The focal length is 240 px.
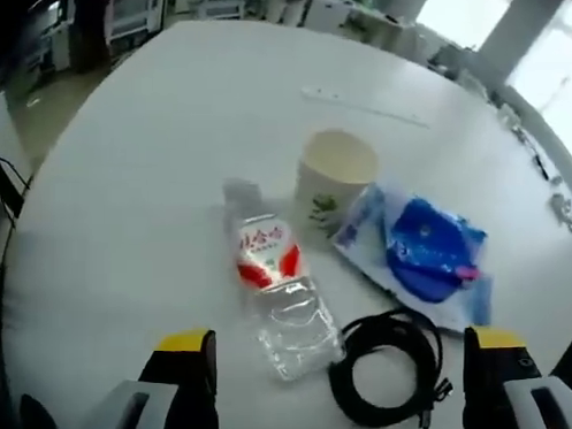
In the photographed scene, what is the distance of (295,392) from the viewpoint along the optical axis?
6.23 inches

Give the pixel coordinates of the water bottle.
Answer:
[276,297]

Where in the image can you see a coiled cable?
[388,366]

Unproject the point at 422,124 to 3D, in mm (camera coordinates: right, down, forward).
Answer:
(293, -207, 454)

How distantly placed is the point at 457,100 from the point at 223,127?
34.43 inches

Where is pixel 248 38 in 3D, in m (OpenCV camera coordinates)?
(-0.137, -0.506, 0.569)

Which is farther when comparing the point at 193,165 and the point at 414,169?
the point at 414,169

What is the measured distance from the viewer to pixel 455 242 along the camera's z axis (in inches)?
9.31

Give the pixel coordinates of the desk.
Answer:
(124, 176)

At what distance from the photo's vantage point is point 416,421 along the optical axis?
14.3 centimetres

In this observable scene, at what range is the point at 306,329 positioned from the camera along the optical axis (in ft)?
0.51

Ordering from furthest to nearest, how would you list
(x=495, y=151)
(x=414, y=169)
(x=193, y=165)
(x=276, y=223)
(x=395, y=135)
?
1. (x=495, y=151)
2. (x=395, y=135)
3. (x=414, y=169)
4. (x=193, y=165)
5. (x=276, y=223)

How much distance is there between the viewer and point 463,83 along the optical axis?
1.43m

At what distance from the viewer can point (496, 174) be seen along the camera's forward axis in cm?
43.5

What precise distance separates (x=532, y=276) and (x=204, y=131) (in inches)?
24.07

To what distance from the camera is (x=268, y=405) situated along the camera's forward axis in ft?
0.49

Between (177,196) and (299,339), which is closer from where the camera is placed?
(299,339)

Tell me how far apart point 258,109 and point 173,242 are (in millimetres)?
239

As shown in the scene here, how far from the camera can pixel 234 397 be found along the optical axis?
150 millimetres

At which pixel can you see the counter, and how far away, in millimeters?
(136, 199), 234 millimeters

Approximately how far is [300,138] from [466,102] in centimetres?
89.5

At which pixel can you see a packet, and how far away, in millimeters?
(418, 253), 230 millimeters

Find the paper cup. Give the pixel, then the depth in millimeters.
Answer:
(332,176), 182 millimeters
